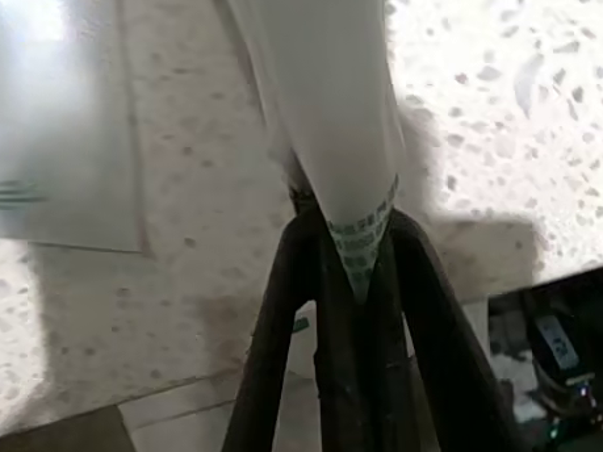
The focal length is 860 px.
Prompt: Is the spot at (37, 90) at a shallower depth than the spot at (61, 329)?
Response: yes

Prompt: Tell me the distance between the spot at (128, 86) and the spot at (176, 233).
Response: 3.5 cm

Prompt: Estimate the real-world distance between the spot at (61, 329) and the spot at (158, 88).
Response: 6.3 cm

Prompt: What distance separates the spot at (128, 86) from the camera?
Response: 19.4 cm

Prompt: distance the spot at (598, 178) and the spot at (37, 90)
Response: 12.7 cm

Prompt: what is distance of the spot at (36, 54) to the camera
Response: 17.8 cm

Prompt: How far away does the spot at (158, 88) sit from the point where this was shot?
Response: 19.5 cm

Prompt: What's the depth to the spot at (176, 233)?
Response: 20.2 cm

